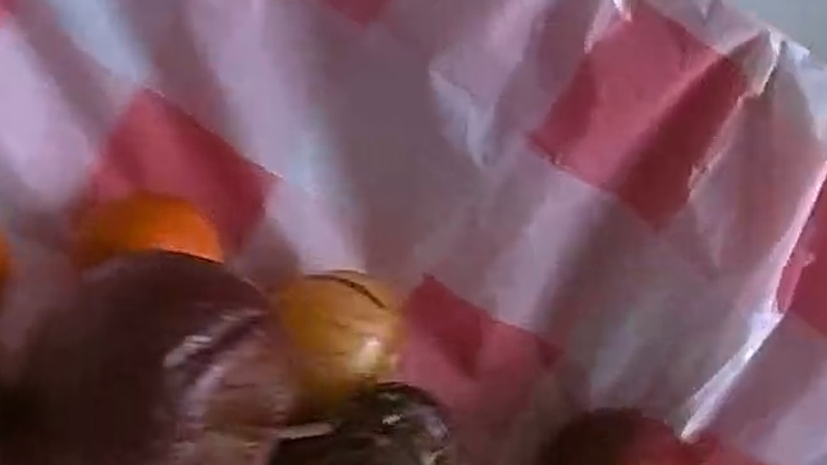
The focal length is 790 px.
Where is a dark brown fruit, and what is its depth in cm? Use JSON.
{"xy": [159, 386], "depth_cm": 16.0}
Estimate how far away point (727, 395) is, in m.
0.251
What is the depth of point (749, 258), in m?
0.214
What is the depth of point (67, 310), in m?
0.173
